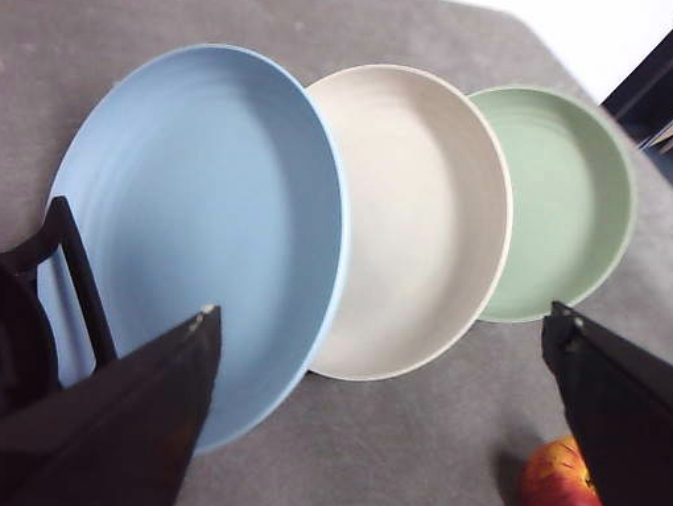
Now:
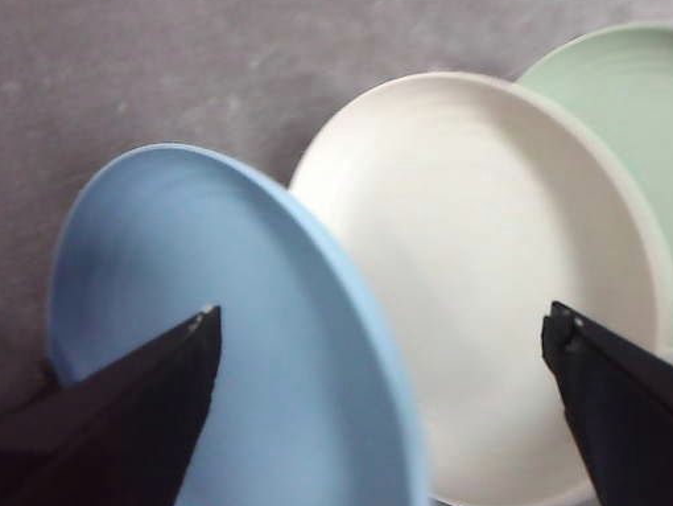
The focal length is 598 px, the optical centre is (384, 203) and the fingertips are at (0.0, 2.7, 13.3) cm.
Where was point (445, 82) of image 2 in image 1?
[389, 76]
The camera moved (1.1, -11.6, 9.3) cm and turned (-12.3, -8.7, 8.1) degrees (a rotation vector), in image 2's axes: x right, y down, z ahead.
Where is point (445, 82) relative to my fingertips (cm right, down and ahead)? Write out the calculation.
Match in image 1: (389, 76)
Lens distortion: small
With the camera's turn undone = (389, 76) rotated by (12.3, 8.7, -8.1) degrees = (455, -75)
Shift in y = -75 - 82 = -157 px
Pixels from centre = -75 - 203 = -278 px
Depth = (focal length * move down - pixels from centre * move ahead) / shift = (598 * (-11.6) - (-278) * 9.3) / (-157) = (-6936.8 - (-2585.4)) / (-157) = -4351.4 / (-157) = 27.7 cm
Right of the camera = (x - centre x) * depth / focal length = (445 - 384) * 27.7 / 598 = 2.8 cm
Down from the camera = (y - centre y) * depth / focal length = (82 - 203) * 27.7 / 598 = -5.6 cm
From the fingertips = (right, down, depth) - fingertips = (2.8, -5.6, 27.7) - (0.0, 2.7, 13.3) = (2.8, -8.3, 14.4) cm
Would the fingertips close on that exact spot? no
